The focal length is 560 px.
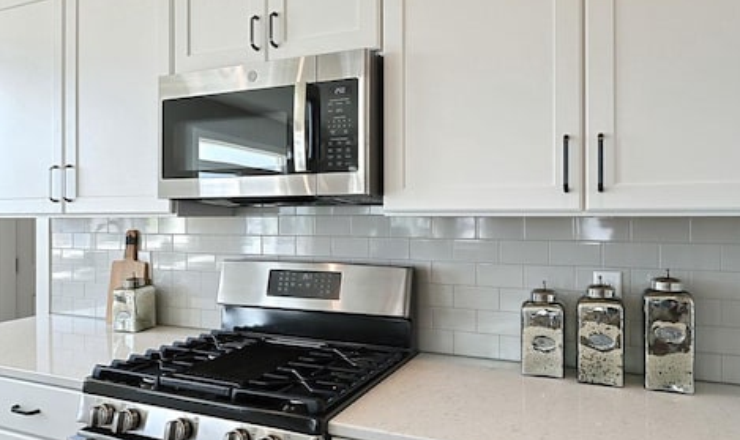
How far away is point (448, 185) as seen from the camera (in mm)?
1531

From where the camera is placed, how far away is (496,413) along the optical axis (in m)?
1.35

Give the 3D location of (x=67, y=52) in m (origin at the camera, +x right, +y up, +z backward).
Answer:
(-1.15, 0.64, -2.14)

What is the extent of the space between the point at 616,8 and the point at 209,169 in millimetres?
1259

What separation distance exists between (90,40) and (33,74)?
1.09 feet

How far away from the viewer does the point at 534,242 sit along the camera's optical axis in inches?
68.7

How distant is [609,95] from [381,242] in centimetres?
90

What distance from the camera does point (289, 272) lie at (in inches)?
80.1

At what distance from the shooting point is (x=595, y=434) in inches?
48.0

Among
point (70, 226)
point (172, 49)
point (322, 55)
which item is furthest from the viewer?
point (70, 226)

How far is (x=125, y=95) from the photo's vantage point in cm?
202

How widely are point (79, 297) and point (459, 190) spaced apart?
6.38 feet

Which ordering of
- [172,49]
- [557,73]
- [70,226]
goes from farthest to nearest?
[70,226] → [172,49] → [557,73]

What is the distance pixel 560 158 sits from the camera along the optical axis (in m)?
1.40

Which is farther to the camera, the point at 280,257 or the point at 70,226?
the point at 70,226

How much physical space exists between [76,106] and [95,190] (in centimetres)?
33

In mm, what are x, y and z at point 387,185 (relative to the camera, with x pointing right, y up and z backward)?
(50, 101, -1618)

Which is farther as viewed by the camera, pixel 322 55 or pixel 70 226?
pixel 70 226

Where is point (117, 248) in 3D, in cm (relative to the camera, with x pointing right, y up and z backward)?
(-111, -12, -250)

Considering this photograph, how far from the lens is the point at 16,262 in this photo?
160 inches

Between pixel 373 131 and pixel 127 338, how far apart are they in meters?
1.31

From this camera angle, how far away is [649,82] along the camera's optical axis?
1316 mm

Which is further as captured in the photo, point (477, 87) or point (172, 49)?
point (172, 49)
